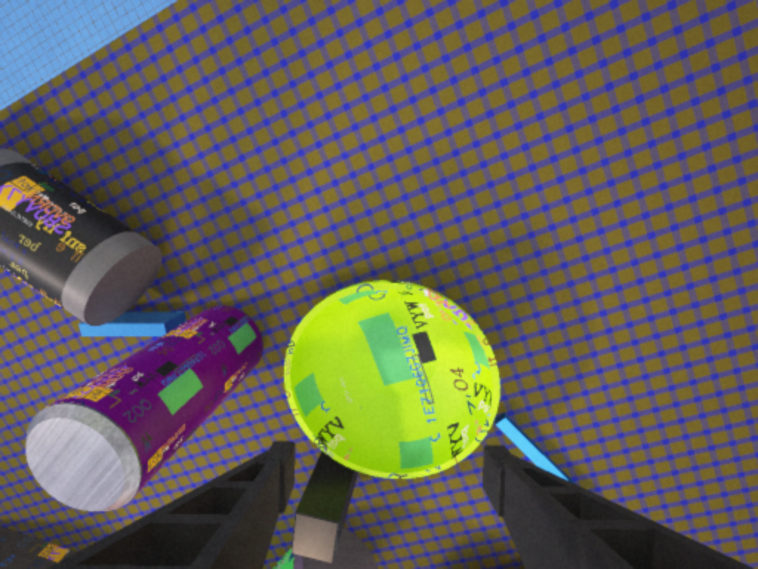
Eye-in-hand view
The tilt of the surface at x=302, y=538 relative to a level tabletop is 0 degrees.
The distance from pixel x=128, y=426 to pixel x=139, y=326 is 12.5 cm.
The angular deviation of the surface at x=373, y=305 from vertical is 56 degrees.
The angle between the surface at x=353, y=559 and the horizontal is 90 degrees.
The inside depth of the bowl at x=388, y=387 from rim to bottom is 3.6 cm.
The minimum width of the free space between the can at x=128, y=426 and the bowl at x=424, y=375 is 2.8 cm.
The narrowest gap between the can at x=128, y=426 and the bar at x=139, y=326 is 0.7 cm.
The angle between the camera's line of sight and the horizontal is 72 degrees.
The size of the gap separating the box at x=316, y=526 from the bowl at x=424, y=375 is 0.9 cm.
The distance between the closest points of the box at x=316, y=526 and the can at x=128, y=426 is 7.4 cm.
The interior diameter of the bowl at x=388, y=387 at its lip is 12.0 cm.
